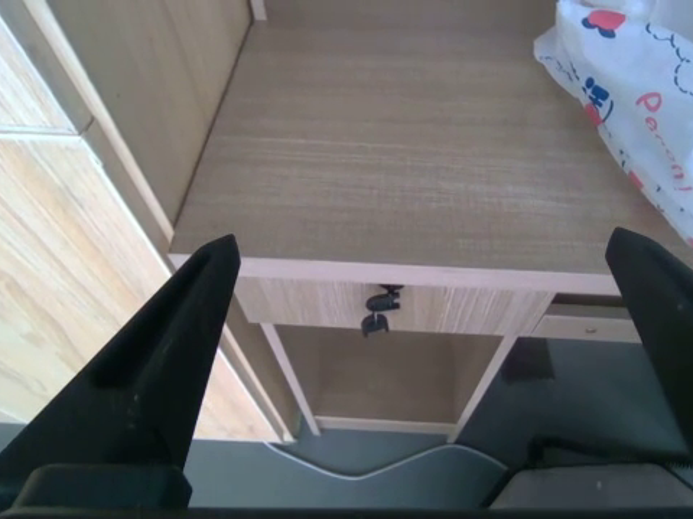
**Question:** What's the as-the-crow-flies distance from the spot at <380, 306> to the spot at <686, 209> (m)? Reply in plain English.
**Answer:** The estimated distance from the spot at <686, 209> to the spot at <380, 306> is 0.233 metres.

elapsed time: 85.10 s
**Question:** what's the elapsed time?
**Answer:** 85.10 s

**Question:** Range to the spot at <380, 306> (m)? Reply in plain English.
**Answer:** The spot at <380, 306> appears at a camera distance of 0.394 metres.

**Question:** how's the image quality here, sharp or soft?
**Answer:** a bit soft and hazy

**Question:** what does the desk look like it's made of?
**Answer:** wood or wood-look laminate

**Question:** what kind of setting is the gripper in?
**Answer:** It's over a wood-look desk with a drawer and an open compartment, above a grey floor.

